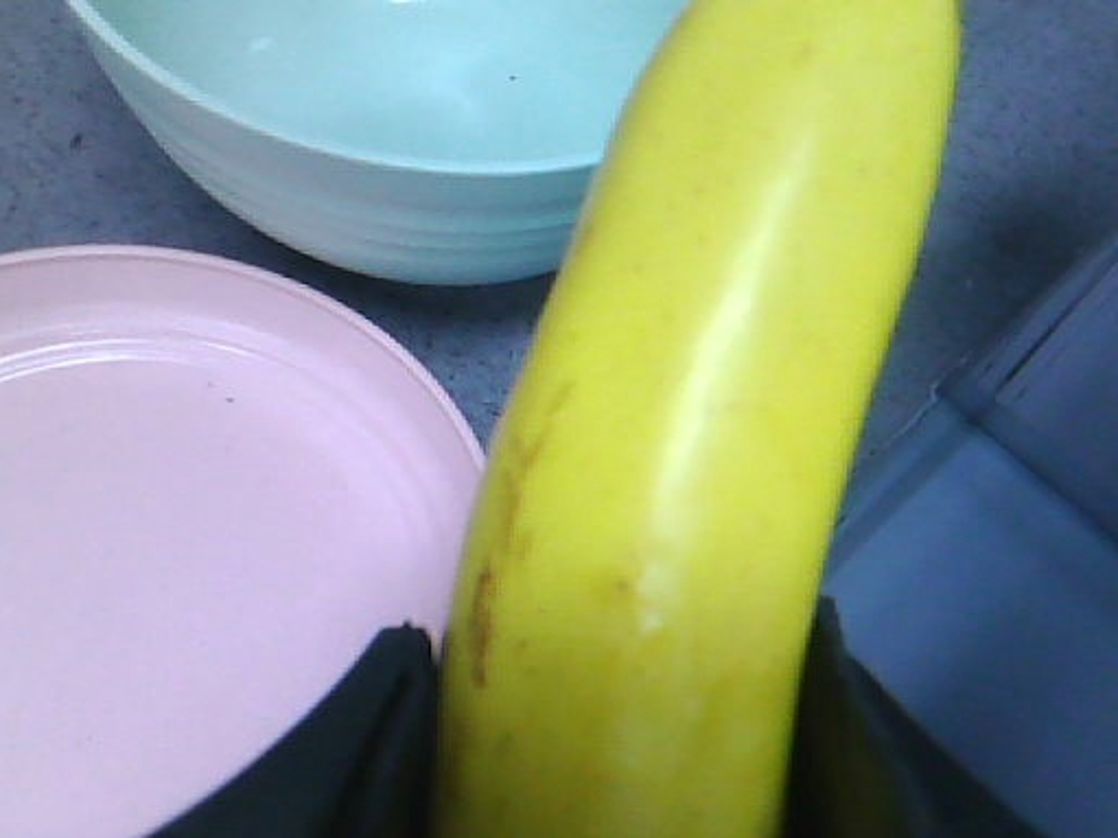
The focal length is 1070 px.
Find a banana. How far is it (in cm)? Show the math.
Location: (674, 447)
Endpoints: (485, 481), (826, 552)
Size in the image = √((826 - 485)² + (552 - 481)²) = 348 px
True size ≈ 3.7 cm
Depth = focal length × true size / size in the image = 1070 × 3.7 / 348 = 11.4 cm
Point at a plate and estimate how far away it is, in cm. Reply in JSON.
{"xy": [202, 482], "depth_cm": 29.0}
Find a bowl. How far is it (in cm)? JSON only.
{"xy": [388, 86], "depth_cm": 36.7}
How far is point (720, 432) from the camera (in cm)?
10.7
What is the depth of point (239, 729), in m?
0.260
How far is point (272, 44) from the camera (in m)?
0.355
